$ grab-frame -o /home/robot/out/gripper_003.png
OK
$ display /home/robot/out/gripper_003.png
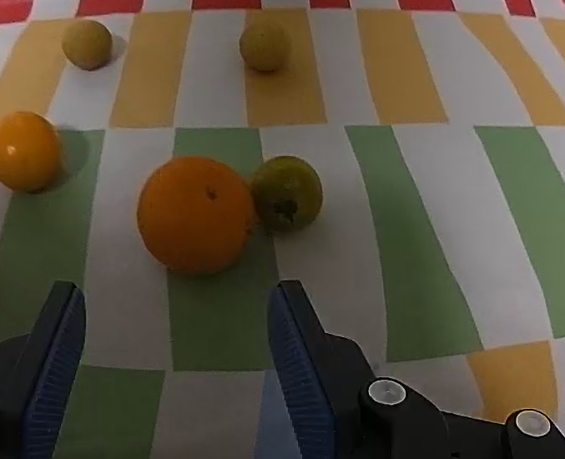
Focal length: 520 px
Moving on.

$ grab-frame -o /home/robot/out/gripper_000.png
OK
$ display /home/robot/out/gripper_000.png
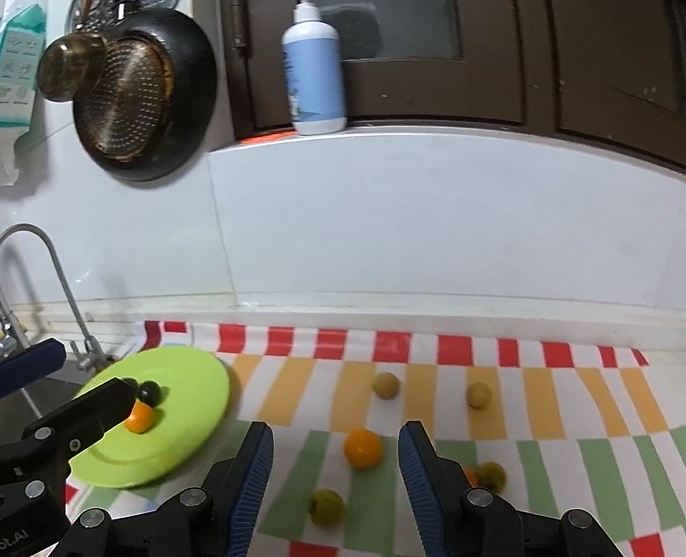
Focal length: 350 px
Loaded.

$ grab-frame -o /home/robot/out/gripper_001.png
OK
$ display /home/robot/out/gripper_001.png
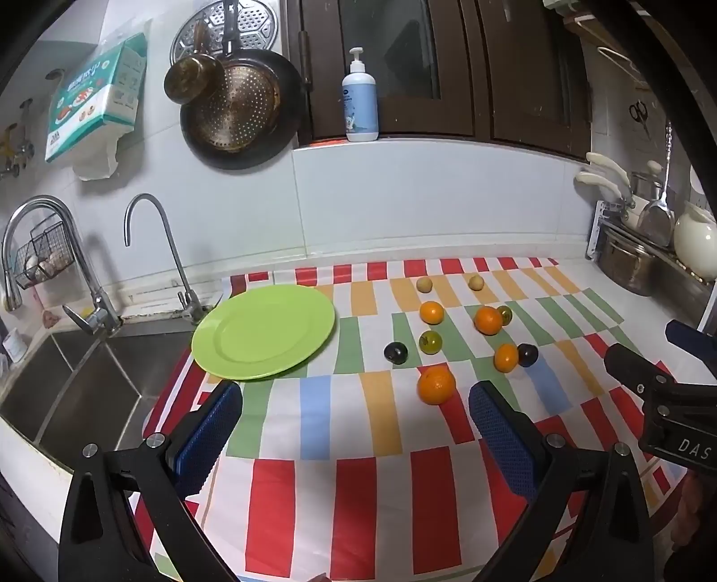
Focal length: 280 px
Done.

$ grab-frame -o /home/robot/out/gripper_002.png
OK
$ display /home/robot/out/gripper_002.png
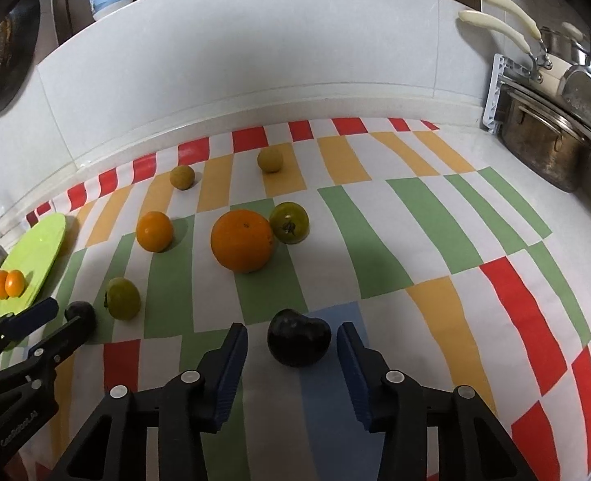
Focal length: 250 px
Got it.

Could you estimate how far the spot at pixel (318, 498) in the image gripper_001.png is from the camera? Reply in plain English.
It's 7.5 in away.

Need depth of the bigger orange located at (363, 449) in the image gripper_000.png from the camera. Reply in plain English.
Looks like 10.1 in.

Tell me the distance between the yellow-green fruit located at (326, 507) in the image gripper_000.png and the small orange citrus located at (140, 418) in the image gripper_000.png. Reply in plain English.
It's about 8.4 in.

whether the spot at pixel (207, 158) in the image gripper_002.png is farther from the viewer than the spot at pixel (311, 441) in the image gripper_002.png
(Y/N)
Y

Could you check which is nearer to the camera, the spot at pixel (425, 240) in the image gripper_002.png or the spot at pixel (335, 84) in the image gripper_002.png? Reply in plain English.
Should be the spot at pixel (425, 240) in the image gripper_002.png.

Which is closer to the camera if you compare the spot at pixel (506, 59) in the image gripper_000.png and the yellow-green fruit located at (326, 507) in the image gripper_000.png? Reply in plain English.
The yellow-green fruit located at (326, 507) in the image gripper_000.png.

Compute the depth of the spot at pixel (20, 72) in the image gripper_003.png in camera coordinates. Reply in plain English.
It's about 9.7 in away.

